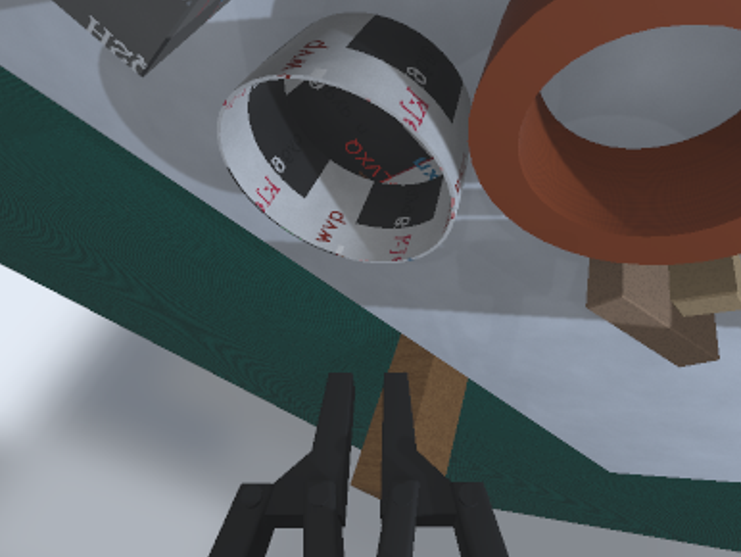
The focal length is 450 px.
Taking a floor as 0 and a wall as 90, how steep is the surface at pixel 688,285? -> around 90 deg
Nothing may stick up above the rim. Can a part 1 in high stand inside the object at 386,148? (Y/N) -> Y
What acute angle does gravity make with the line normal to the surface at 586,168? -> around 90 deg
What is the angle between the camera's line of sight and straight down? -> around 61 deg
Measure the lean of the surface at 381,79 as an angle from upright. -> around 3 deg
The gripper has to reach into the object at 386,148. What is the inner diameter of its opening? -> around 4 in
